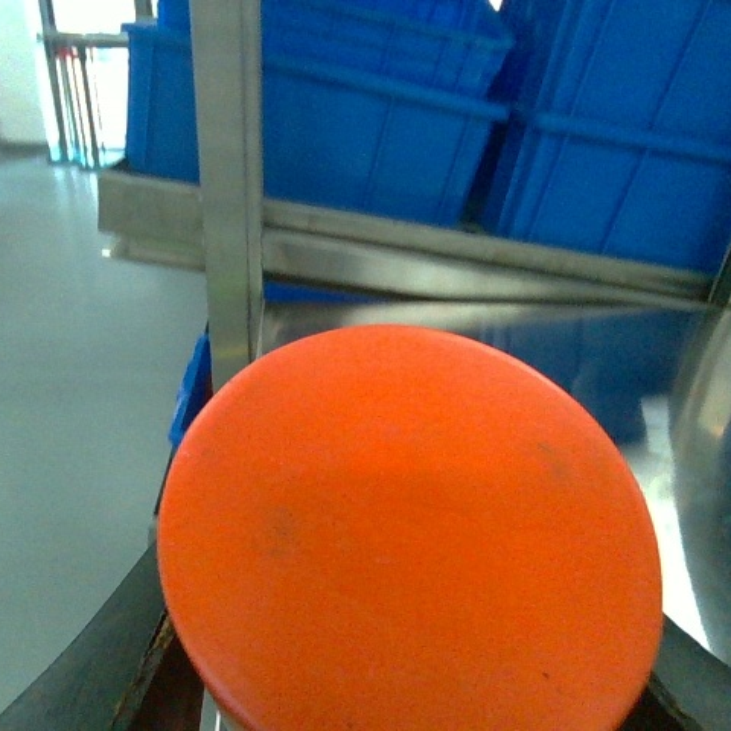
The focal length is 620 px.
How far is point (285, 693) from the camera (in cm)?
5.8
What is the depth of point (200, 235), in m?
0.724
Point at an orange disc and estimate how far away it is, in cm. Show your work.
Location: (414, 533)
Edges: (157, 527), (652, 527)
Span in pixels = 652 − 157 = 495 px
True span ≈ 5.3 cm
Depth = focal length × true span / span in pixels = 620 × 5.3 / 495 = 6.6 cm
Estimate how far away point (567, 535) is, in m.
0.062
